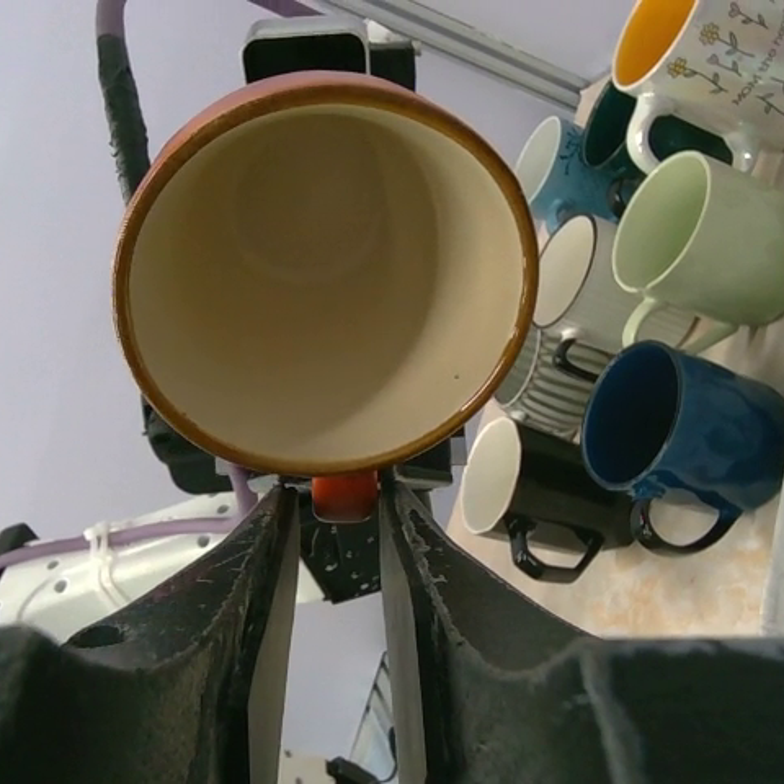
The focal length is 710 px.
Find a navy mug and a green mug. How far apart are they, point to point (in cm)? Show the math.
Navy mug: at (686, 423), depth ≈ 37.0 cm
Green mug: at (721, 237), depth ≈ 39.2 cm
Gap in the image plane ≈ 10.7 cm
Depth gap = 39.2 − 37.0 = 2.2 cm
Distance = √(gap in the image plane² + depth gap²) = √(10.7² + 2.2²) = 10.9 cm
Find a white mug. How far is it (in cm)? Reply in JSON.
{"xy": [740, 66], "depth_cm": 41.3}
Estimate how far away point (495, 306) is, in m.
0.12
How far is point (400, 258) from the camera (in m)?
0.13
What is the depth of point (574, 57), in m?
0.80
